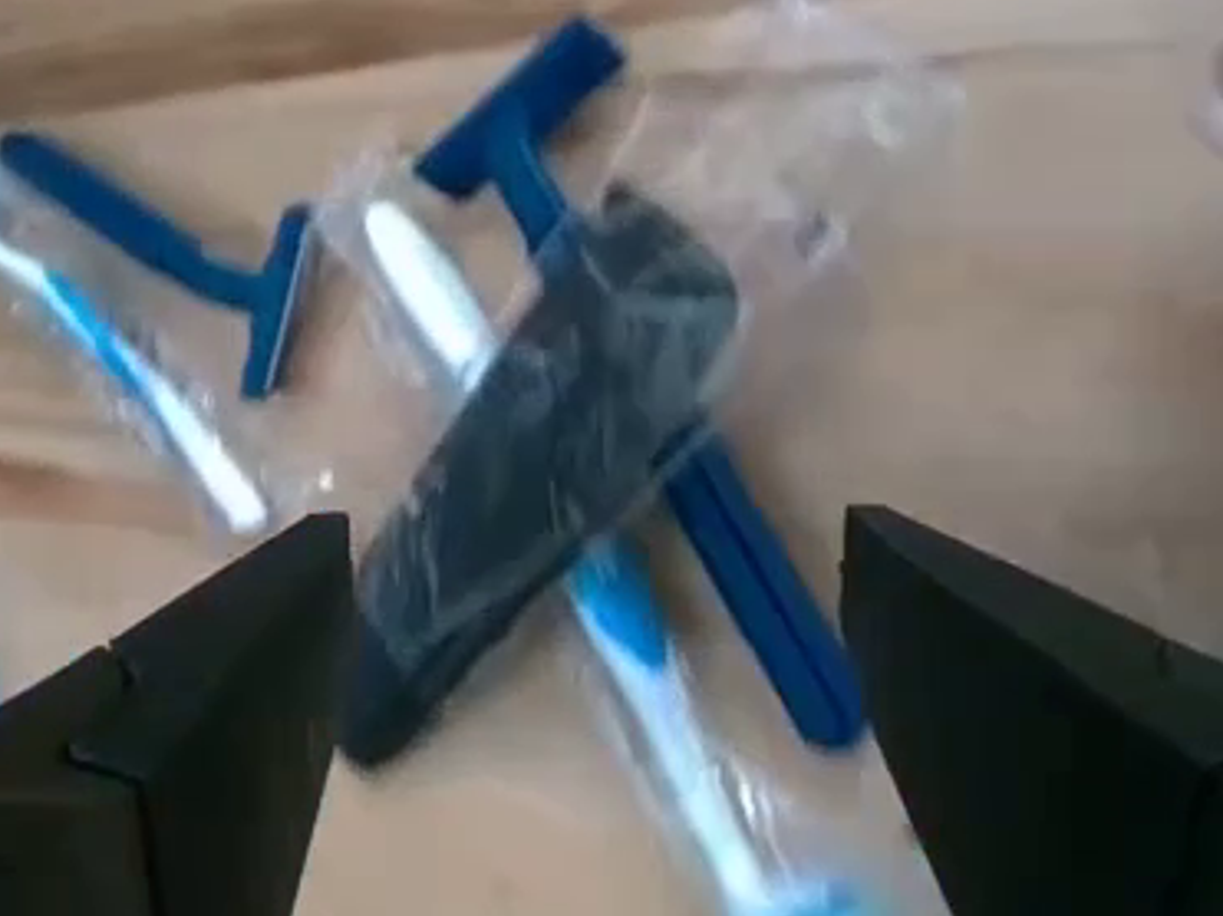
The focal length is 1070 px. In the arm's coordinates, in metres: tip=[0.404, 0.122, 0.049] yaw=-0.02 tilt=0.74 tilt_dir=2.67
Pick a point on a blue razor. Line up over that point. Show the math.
Blue razor: pixel (562, 84)
Where the gripper would land: (847, 479)
Offset right in the image ≈ -0.047 m
Offset up in the image ≈ 0.061 m
Image right, in the arm's axes = (cos(yaw), sin(yaw)) = (cos(-0.02), sin(-0.02)) = (1.000, -0.020)
Image up, in the arm's axes = (-sin(yaw), cos(yaw)) = (0.020, 1.000)
Move = offset right × image right + offset up × image up = -0.047 × (1.000, -0.020) + 0.061 × (0.020, 1.000) = (-0.046, 0.062) m
New position = tip + move = (0.404, 0.122) + (-0.046, 0.062) = (0.358, 0.184) m
Distance to move = √((-0.046)² + 0.062²) = 0.077 m
Already lined up (within 0.02 m)? 0.077 ≥ 0.02, so no
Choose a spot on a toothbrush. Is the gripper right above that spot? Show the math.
Toothbrush: pixel (423, 294)
Where the gripper would land: (847, 479)
Offset right in the image ≈ -0.078 m
Offset up in the image ≈ 0.026 m
Image right, in the arm's axes = (cos(yaw), sin(yaw)) = (cos(-0.02), sin(-0.02)) = (1.000, -0.020)
Image up, in the arm's axes = (-sin(yaw), cos(yaw)) = (0.020, 1.000)
Move = offset right × image right + offset up × image up = -0.078 × (1.000, -0.020) + 0.026 × (0.020, 1.000) = (-0.077, 0.028) m
New position = tip + move = (0.404, 0.122) + (-0.077, 0.028) = (0.327, 0.150) m
Distance to move = √((-0.077)² + 0.028²) = 0.082 m
Lined up (within 0.02 m)? 0.082 ≥ 0.02, so no
